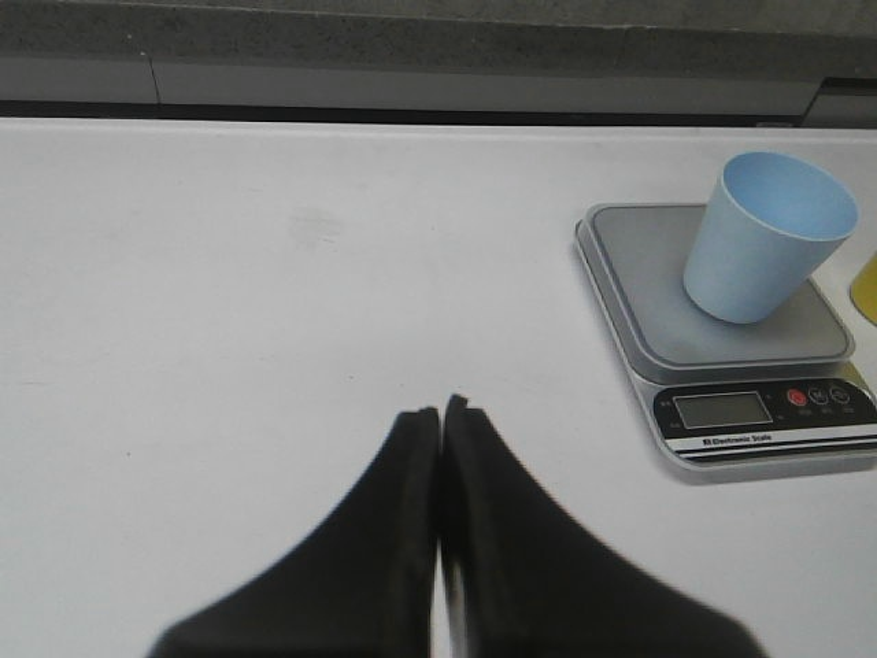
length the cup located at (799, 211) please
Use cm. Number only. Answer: 10.1
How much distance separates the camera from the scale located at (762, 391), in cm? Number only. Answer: 40.1
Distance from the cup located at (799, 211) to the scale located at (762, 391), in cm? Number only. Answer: 10.8
